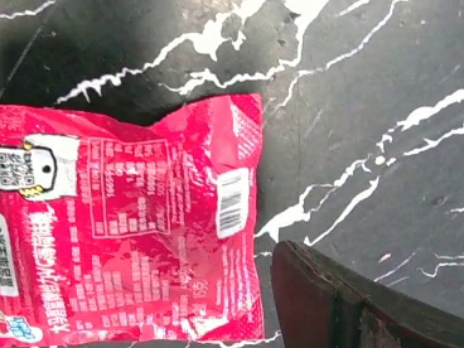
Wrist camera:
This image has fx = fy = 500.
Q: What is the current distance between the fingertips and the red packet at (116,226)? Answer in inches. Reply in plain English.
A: Measured from the fingertips, the red packet at (116,226) is 0.4 inches away.
